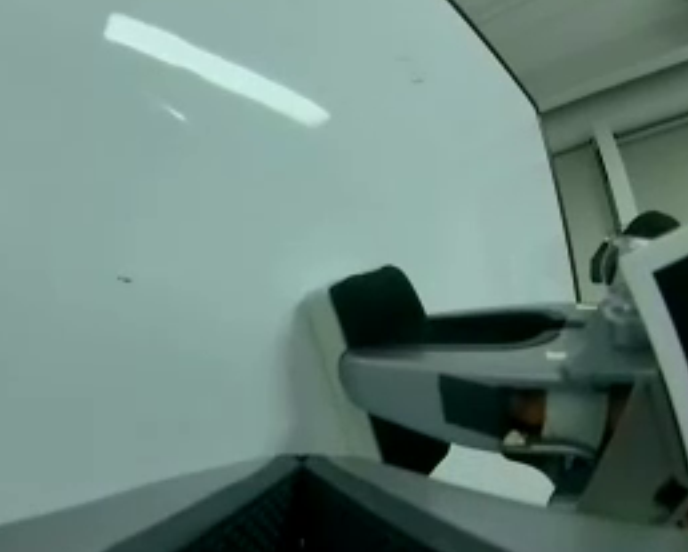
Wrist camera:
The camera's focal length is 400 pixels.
nearer item, the spot at (x=449, y=121) vs the spot at (x=316, y=132): the spot at (x=316, y=132)
camera range to the spot at (x=94, y=158): 13.1 cm
depth to the spot at (x=420, y=225): 28.4 cm
